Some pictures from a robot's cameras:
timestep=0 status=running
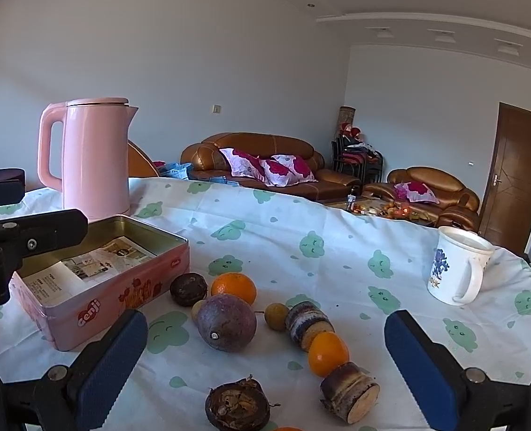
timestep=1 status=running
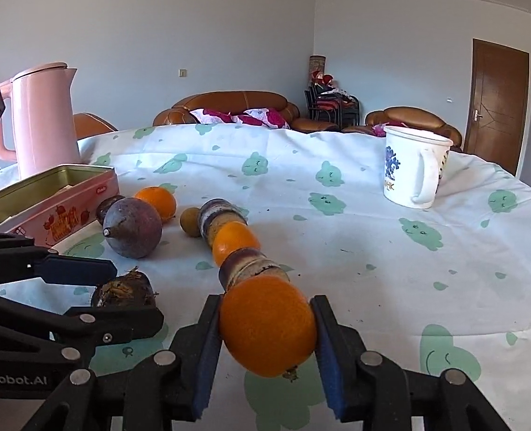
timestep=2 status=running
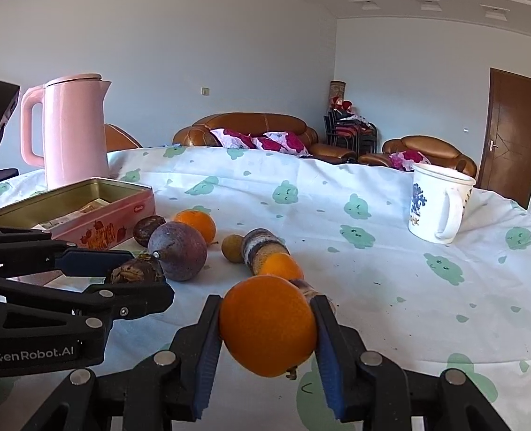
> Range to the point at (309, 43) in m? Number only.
3.80
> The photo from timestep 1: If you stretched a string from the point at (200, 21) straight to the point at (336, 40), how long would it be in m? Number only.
2.34
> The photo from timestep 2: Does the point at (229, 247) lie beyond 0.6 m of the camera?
no
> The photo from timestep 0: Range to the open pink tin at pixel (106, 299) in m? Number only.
0.23
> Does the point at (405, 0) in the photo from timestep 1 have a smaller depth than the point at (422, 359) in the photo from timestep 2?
no
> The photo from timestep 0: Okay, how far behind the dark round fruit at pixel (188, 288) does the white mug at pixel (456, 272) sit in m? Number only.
0.05
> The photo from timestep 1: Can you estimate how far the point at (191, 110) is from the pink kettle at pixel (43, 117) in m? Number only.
2.47
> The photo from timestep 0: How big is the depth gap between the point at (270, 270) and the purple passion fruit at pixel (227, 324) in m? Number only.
0.18
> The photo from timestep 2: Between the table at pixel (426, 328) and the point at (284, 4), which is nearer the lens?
table at pixel (426, 328)
